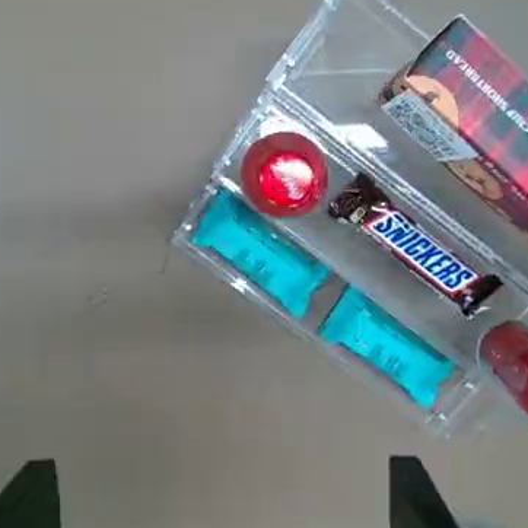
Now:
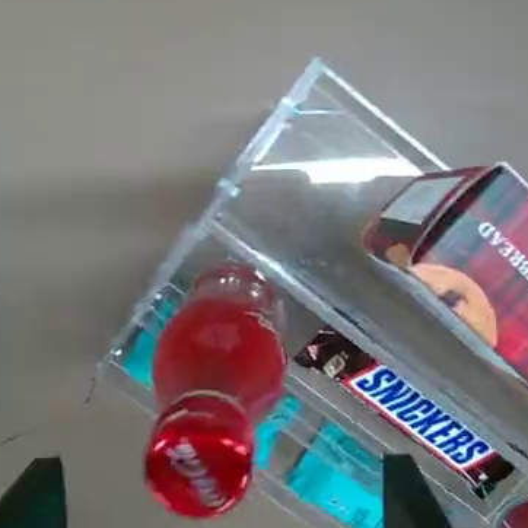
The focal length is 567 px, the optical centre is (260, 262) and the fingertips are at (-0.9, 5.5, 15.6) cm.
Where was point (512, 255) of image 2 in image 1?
[467, 70]
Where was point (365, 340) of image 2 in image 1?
[379, 179]
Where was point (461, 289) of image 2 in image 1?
[436, 91]
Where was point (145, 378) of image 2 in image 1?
[209, 242]
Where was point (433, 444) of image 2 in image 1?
[431, 272]
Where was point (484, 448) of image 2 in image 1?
[469, 275]
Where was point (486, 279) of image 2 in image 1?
[451, 84]
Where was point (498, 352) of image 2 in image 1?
[458, 131]
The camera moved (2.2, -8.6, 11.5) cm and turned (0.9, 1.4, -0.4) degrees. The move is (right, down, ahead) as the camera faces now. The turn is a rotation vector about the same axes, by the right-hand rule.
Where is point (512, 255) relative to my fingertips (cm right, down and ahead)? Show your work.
In image 1: (467, 70)
Lens distortion: small
Corrected for the turn = (467, 70) rotated by (-0.9, -1.4, 0.4) degrees = (452, 83)
Parallax in y = 83 − 255 = -172 px
Pixels from centre = 83 − 262 = -179 px
Depth = (focal length × move down − pixels from centre × move ahead) / parallax = (567 × (-8.6) − (-179) × 11.5) / (-172) = (-4876.2 − (-2058.5)) / (-172) = -2817.7 / (-172) = 16.4 cm
Right of the camera = (x − centre x) × depth / focal length = (512 − 260) × 16.4 / 567 = 7.3 cm
Down from the camera = (y − centre y) × depth / focal length = (255 − 262) × 16.4 / 567 = -0.2 cm
From the fingertips = (right, down, depth) − fingertips = (7.3, -0.2, 16.4) − (-0.9, 5.5, 15.6) = (8.2, -5.7, 0.8) cm
If I closed now, would that point be between the fingertips? no
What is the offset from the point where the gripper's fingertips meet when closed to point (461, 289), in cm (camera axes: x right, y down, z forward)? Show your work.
In image 1: (436, 91)
Lens distortion: small
Corrected for the turn = (436, 91) rotated by (-0.9, -1.4, 0.4) degrees = (421, 103)
Parallax in y = 103 − 289 = -186 px
Pixels from centre = 103 − 262 = -159 px
Depth = (focal length × move down − pixels from centre × move ahead) / parallax = (567 × (-8.6) − (-159) × 11.5) / (-186) = (-4876.2 − (-1828.5)) / (-186) = -3047.7 / (-186) = 16.4 cm
Right of the camera = (x − centre x) × depth / focal length = (461 − 260) × 16.4 / 567 = 5.8 cm
Down from the camera = (y − centre y) × depth / focal length = (289 − 262) × 16.4 / 567 = 0.8 cm
From the fingertips = (right, down, depth) − fingertips = (5.8, 0.8, 16.4) − (-0.9, 5.5, 15.6) = (6.7, -4.7, 0.8) cm
If I closed now, would that point be between the fingertips? no
